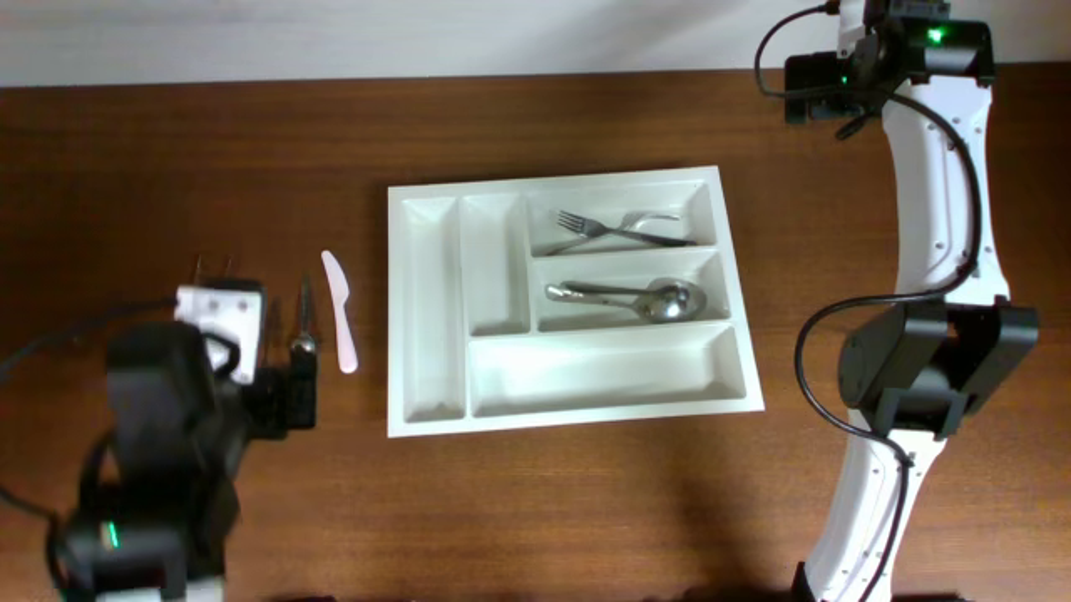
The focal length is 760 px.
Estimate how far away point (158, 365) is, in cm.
45.1
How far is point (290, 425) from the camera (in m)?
0.64
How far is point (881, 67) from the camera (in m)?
0.60
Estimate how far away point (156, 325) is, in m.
0.50
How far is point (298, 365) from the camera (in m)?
0.63
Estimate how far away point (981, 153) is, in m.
0.56
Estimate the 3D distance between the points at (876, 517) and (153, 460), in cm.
54.3
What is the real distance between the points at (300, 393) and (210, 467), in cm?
15.0
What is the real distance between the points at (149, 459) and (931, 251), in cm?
53.7
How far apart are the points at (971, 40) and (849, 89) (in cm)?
14.6
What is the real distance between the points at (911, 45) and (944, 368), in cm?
24.5
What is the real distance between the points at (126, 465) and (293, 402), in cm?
16.7
